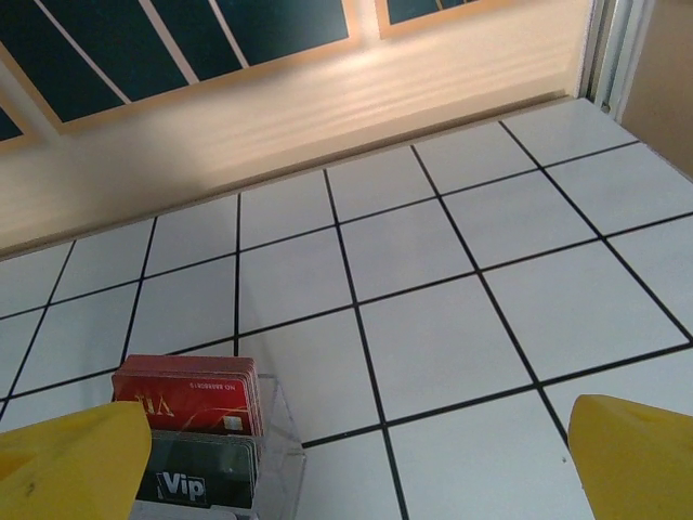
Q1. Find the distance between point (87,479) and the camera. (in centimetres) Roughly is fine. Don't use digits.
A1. Seven centimetres.

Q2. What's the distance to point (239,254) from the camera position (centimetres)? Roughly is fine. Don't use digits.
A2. Forty-one centimetres.

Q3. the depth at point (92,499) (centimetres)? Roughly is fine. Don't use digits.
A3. Eight centimetres.

